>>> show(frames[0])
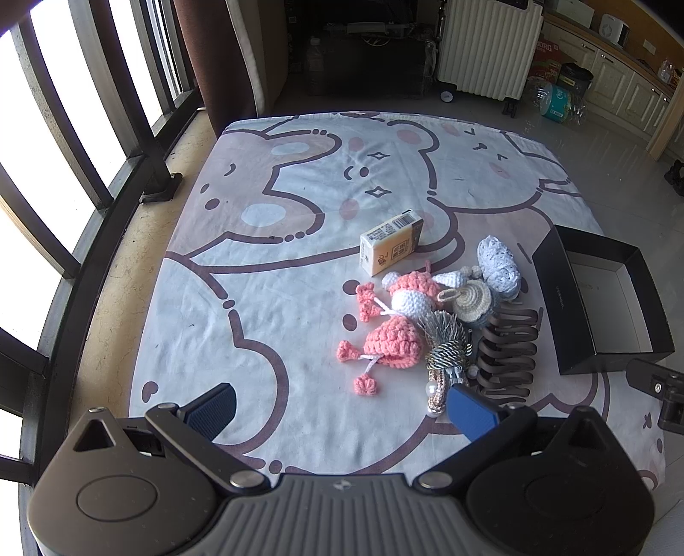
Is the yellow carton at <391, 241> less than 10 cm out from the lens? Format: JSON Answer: {"answer": false}
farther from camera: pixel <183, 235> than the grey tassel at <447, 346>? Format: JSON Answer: {"answer": true}
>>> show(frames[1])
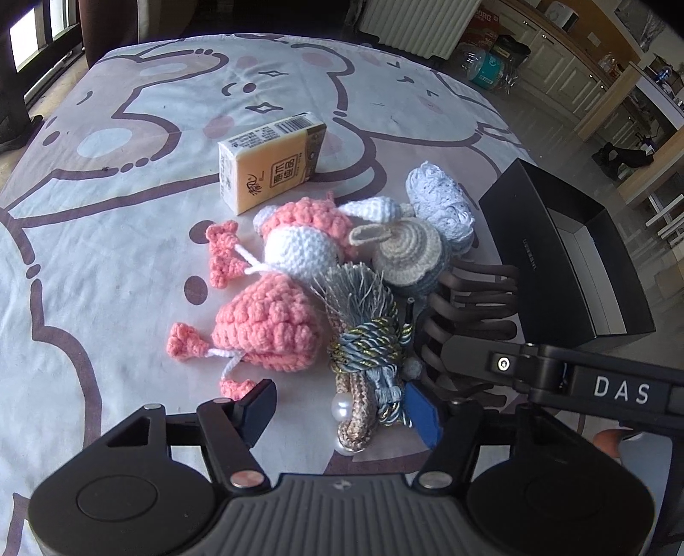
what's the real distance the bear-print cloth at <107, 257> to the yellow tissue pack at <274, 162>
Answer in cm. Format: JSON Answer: {"answer_cm": 13.0}
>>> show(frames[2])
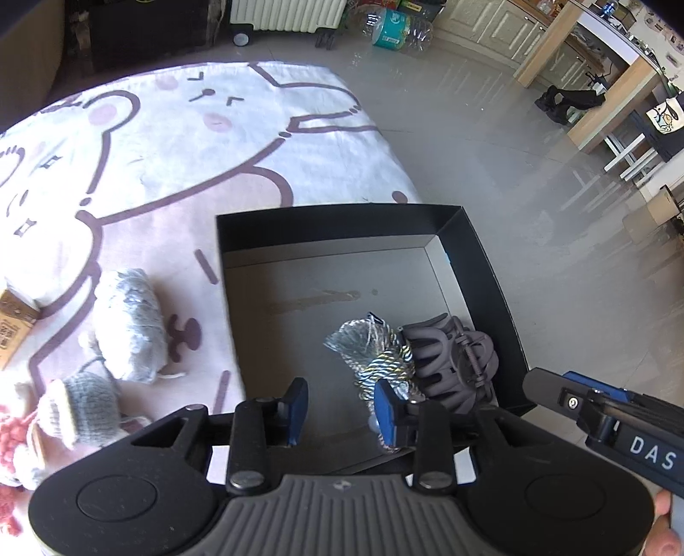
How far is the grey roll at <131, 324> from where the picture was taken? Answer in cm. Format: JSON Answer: {"answer_cm": 17.0}
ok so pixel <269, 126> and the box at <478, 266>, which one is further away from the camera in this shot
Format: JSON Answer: {"answer": "pixel <269, 126>"}
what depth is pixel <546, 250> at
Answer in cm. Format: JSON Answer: {"answer_cm": 65.8}
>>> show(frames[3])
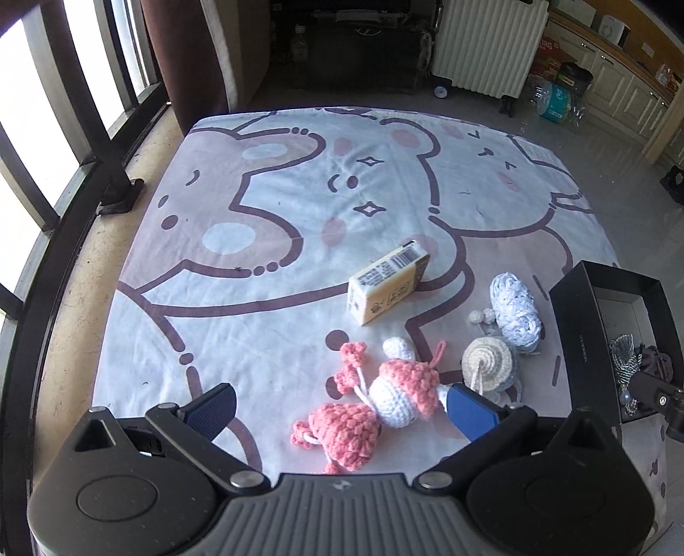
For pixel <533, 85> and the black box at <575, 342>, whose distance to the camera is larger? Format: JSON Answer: {"answer": "pixel <533, 85>"}
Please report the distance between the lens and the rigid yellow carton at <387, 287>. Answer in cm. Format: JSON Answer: {"answer_cm": 25.6}
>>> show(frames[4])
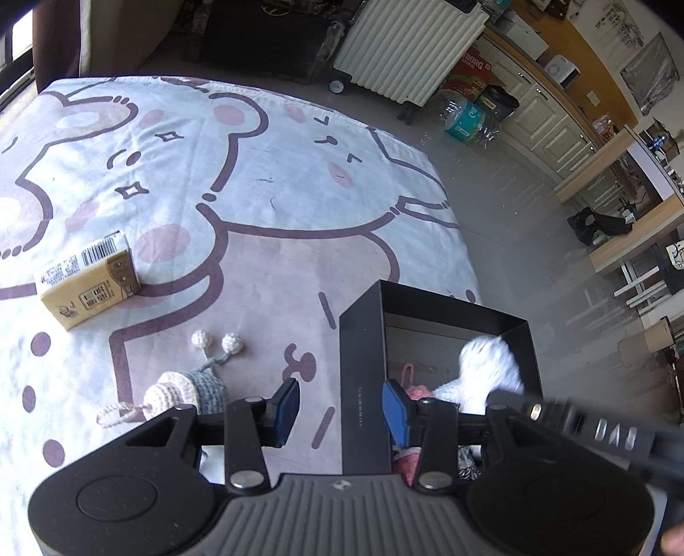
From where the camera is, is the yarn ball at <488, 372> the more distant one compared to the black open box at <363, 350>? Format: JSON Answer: {"answer": false}
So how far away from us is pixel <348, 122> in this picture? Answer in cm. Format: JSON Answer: {"answer_cm": 43.3}
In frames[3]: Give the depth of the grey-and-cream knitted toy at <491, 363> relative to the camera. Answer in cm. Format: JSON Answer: {"answer_cm": 22.8}
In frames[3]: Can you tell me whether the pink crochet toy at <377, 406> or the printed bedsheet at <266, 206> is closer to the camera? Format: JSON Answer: {"answer": "pink crochet toy"}
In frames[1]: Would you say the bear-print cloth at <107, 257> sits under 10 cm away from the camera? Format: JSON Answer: {"answer": false}
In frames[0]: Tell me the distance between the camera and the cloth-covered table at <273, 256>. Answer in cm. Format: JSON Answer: {"answer_cm": 38.2}
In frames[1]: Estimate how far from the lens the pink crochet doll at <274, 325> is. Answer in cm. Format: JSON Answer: {"answer_cm": 13.4}
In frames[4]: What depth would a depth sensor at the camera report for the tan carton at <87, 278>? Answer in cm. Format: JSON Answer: {"answer_cm": 15.7}
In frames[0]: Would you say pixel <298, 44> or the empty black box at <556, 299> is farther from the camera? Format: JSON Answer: {"answer": "pixel <298, 44>"}
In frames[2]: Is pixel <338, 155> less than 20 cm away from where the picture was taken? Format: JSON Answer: {"answer": false}
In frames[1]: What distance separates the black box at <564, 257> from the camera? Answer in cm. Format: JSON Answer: {"answer_cm": 19.5}
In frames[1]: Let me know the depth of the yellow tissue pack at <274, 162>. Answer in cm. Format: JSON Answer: {"answer_cm": 18.9}
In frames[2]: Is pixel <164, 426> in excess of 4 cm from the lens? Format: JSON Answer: {"answer": true}
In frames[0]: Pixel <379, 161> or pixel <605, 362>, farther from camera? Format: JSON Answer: {"answer": "pixel <379, 161>"}
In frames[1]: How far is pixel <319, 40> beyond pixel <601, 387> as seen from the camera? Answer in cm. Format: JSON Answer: {"answer_cm": 29.0}
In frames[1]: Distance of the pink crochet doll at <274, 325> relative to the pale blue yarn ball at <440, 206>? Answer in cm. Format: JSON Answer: {"answer_cm": 16.0}
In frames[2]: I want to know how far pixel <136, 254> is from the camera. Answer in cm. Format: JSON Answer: {"answer_cm": 22.2}
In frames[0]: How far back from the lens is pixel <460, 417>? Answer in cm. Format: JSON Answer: {"answer_cm": 11.6}
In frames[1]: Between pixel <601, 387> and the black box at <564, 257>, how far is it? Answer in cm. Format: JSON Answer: {"answer_cm": 15.6}
